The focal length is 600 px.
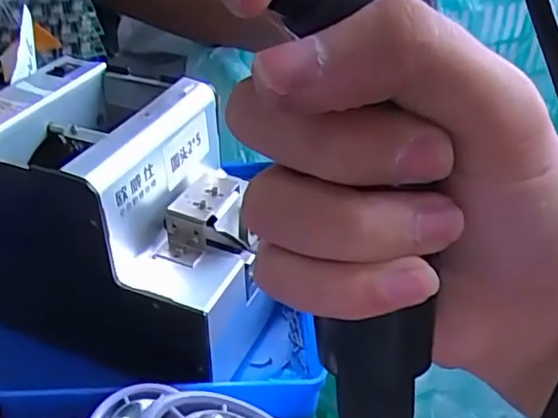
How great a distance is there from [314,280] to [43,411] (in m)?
0.252

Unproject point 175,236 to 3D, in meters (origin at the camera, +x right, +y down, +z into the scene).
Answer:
(-0.060, 0.016, 0.348)

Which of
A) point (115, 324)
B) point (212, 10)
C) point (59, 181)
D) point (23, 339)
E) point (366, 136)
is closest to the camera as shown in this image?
point (366, 136)

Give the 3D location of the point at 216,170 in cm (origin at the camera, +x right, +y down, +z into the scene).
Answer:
(-4.3, -2.6, 41.4)

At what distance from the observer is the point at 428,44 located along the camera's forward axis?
11.4 cm

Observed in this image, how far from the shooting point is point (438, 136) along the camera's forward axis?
0.421ft

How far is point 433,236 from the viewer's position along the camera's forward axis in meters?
0.135

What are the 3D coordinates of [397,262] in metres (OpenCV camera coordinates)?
(0.026, 0.012, 0.134)

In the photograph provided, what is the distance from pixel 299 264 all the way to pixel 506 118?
0.054 m

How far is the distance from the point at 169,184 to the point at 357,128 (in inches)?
9.59

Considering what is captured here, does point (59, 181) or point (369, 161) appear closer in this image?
point (369, 161)

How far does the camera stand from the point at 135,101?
404 millimetres

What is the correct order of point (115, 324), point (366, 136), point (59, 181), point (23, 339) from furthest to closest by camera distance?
point (23, 339) → point (115, 324) → point (59, 181) → point (366, 136)

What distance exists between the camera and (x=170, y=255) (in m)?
0.343

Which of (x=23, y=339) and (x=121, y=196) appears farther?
(x=23, y=339)

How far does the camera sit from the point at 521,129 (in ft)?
0.419

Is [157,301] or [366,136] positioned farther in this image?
[157,301]

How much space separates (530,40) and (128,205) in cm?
81.0

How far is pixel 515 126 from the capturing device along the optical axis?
0.127 metres

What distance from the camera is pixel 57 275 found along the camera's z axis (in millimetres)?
343

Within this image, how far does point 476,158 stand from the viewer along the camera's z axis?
130 millimetres

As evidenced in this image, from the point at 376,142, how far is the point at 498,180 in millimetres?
29

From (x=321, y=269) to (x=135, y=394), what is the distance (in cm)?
20.7
